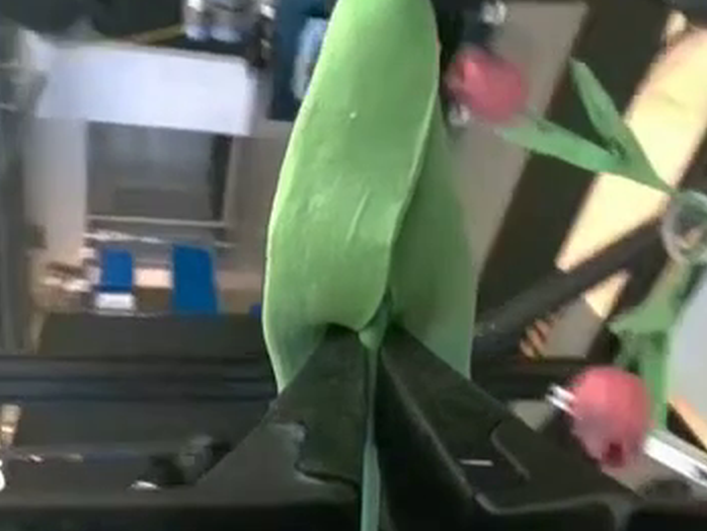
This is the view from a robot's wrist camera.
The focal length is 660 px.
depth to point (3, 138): 441.6cm
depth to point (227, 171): 492.1cm
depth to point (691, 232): 43.8cm
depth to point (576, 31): 204.9cm
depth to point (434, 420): 7.4cm
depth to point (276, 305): 10.4cm
